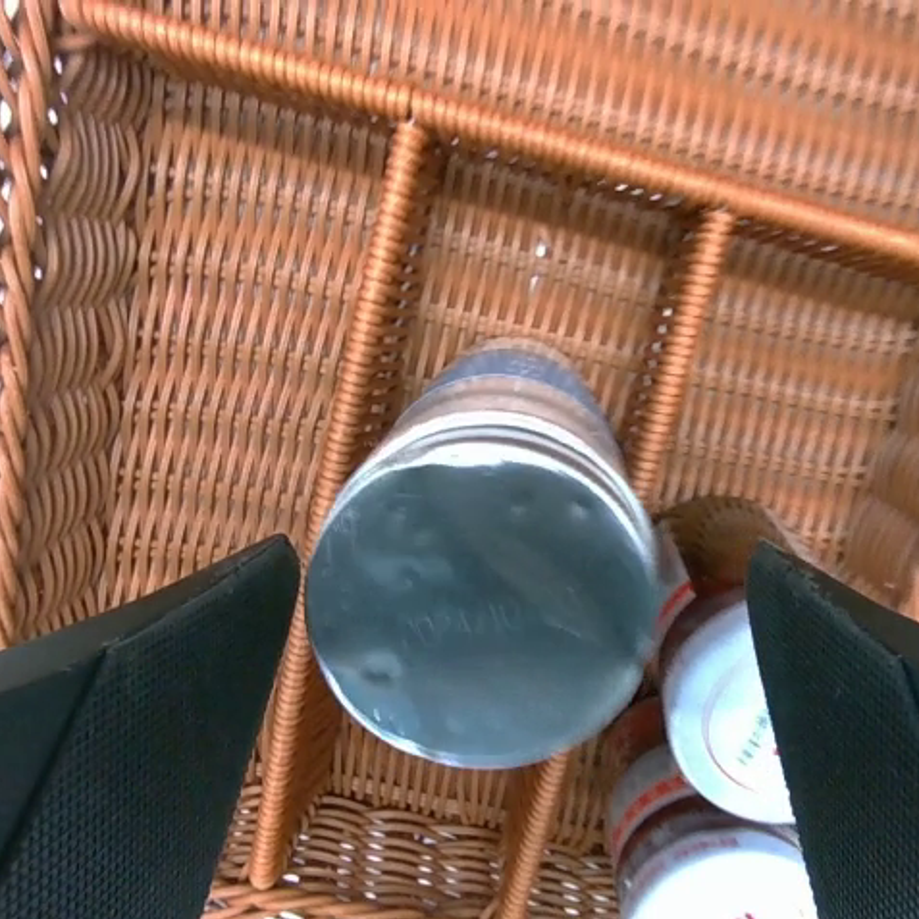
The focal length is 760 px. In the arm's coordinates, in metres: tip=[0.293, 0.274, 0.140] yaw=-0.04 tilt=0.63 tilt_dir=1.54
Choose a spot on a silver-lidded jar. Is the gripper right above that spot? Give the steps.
Silver-lidded jar: at (484, 586)
Going straight down, the gripper lands at: (519, 557)
Offset right in the picture ≈ -0.004 m
Offset up in the picture ≈ 0.007 m (as if seen from straight overhead; perspective puts the point's pixel below the landing spot)
Picture right, in the arm's axes = (cos(yaw), sin(yaw)) = (cos(-0.04), sin(-0.04)) = (0.999, -0.040)
Picture up, in the arm's axes = (-sin(yaw), cos(yaw)) = (0.040, 0.999)
Move = offset right × picture right + offset up × picture up = -0.004 × (0.999, -0.040) + 0.007 × (0.040, 0.999) = (-0.004, 0.007) m
Goal = tip + move = (0.293, 0.274) + (-0.004, 0.007) = (0.289, 0.281) m
Length of the move = √((-0.004)² + 0.007²) = 0.008 m
Lined up (within 0.02 m)? 0.008 < 0.02, so yes
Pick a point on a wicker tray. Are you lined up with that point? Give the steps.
Wicker tray: at (810, 232)
Going straight down, the gripper lands at: (519, 557)
Offset right in the picture ≈ 0.073 m
Offset up in the picture ≈ 0.066 m
Picture right, in the arm's axes = (cos(yaw), sin(yaw)) = (cos(-0.04), sin(-0.04)) = (0.999, -0.040)
Picture up, in the arm's axes = (-sin(yaw), cos(yaw)) = (0.040, 0.999)
Move = offset right × picture right + offset up × picture up = 0.073 × (0.999, -0.040) + 0.066 × (0.040, 0.999) = (0.076, 0.063) m
Goal = tip + move = (0.293, 0.274) + (0.076, 0.063) = (0.369, 0.337) m
Length of the move = √(0.076² + 0.063²) = 0.099 m
Lined up (within 0.02 m)? 0.099 ≥ 0.02, so no
